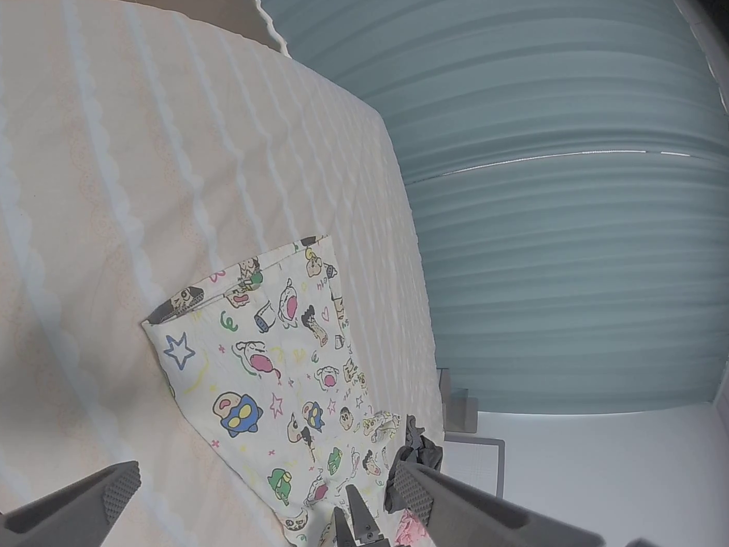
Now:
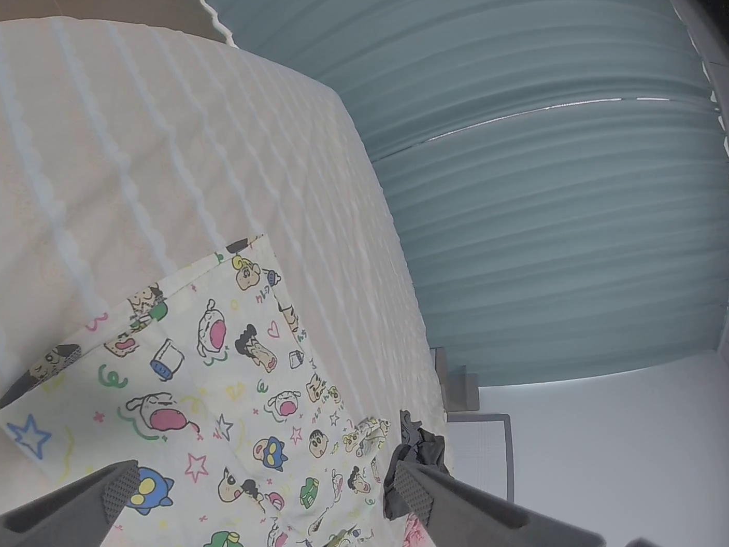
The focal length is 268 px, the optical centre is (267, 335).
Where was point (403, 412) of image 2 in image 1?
[409, 416]
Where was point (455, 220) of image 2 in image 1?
[475, 248]
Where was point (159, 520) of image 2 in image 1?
[240, 445]
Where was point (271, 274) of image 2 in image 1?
[329, 268]
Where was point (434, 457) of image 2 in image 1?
[432, 464]
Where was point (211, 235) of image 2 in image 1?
[290, 228]
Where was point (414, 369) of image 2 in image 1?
[421, 381]
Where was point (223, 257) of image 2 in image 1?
[298, 248]
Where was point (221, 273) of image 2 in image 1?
[297, 260]
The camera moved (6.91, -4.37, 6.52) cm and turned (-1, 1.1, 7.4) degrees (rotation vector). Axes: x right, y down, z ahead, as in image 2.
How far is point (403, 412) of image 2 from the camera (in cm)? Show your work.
In image 1: (409, 416)
Lens distortion: too large to triangulate
Depth ≈ 75.4 cm
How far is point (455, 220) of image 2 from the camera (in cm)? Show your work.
In image 1: (475, 248)
Lens distortion: too large to triangulate
Depth ≈ 115.2 cm
